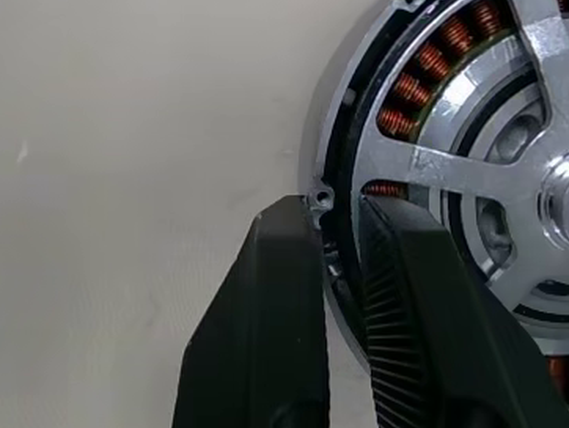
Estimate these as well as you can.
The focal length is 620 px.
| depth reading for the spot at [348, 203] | 12 cm |
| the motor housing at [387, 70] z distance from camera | 11 cm |
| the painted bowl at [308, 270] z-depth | no painted bowl in view |
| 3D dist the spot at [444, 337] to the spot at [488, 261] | 5 cm |
